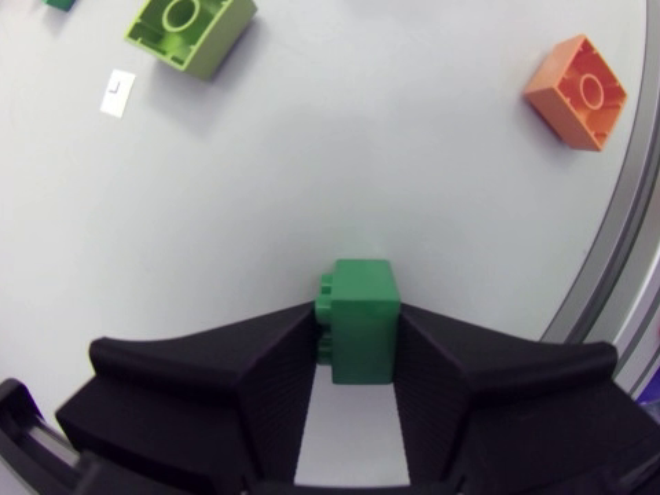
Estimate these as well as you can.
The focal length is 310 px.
Camera distance of pixel column 446, row 26 in inches? ~3 in
Give me the depth of pixel column 492, row 24. Measure in inches. ~3 in
What's the z-distance of pixel column 594, row 282 from the camera in inches? ~4 in
camera to pixel column 528, row 314 distance pls
Measure in inches. ~5 in
Can you measure pixel column 528, row 314 to pixel column 200, row 90 in inches? ~6 in
Work out how far pixel column 200, row 90 is from the camera's viewpoint. Measure in inches. ~4 in
